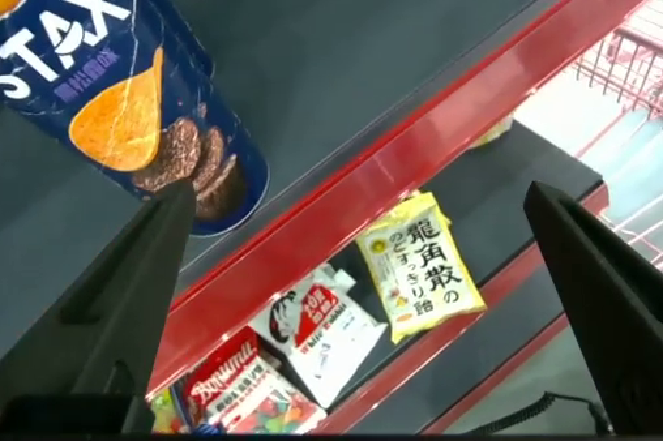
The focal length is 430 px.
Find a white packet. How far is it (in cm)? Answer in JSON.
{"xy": [321, 330], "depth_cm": 60.0}
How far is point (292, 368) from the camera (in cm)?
60.3
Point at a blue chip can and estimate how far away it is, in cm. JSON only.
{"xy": [110, 89], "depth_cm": 15.2}
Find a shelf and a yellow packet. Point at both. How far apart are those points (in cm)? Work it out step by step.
Shelf: pixel (345, 61), depth ≈ 27.2 cm
Yellow packet: pixel (420, 270), depth ≈ 60.5 cm
Gap across the image ≈ 21.0 cm
Depth gap = 60.5 - 27.2 = 33.3 cm
Total distance = √(gap across the image² + depth gap²) = √(21.0² + 33.3²) = 39.4 cm
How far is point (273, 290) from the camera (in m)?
0.248
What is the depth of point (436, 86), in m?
0.240
